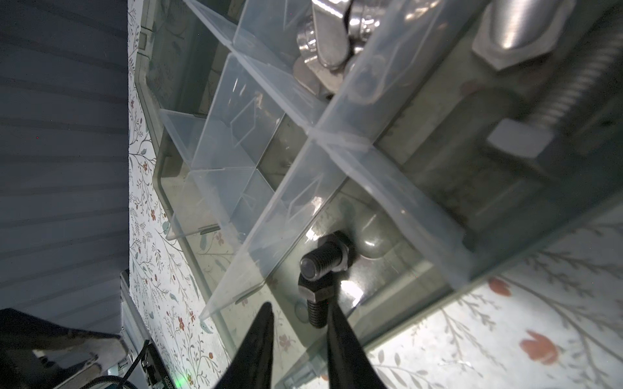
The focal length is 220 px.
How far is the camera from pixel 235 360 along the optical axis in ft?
0.208

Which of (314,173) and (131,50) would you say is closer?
(314,173)

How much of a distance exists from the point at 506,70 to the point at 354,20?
6.4 centimetres

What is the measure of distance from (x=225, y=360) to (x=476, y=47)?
0.330 metres

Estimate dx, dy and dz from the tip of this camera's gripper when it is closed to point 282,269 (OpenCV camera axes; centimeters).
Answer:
(-1.4, 1.0, 8.3)

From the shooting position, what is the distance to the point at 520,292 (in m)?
0.092

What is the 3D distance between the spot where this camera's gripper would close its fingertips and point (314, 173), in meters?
0.058

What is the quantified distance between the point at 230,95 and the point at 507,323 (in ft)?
0.545

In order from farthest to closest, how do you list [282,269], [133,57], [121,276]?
[121,276], [133,57], [282,269]

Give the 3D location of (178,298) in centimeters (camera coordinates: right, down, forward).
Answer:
(-17.9, 14.9, 32.1)

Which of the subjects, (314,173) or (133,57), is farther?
(133,57)

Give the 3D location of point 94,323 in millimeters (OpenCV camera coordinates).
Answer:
(-516, 315, 546)

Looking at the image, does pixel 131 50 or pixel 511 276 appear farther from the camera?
pixel 131 50

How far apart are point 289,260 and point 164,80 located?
27.1cm

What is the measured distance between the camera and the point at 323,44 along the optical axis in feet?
0.329

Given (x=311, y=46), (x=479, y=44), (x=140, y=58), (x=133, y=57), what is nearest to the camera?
(x=479, y=44)

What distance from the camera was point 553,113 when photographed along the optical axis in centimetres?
6.8

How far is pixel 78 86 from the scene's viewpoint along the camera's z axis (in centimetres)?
38.9

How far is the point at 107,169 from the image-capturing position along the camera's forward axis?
461mm

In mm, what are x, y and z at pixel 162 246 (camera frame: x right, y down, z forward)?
(-218, 84, 345)

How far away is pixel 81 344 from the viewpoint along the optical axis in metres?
0.129

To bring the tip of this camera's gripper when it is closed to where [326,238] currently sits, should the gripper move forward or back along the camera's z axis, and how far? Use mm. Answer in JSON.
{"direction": "forward", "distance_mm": 42}

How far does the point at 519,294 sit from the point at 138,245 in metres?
0.527

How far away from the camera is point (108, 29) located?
15.49 inches

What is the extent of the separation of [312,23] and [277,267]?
15.6 centimetres

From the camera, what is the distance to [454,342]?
0.354 ft

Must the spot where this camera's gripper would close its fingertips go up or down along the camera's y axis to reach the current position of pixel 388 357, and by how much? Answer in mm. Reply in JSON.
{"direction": "down", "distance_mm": 43}
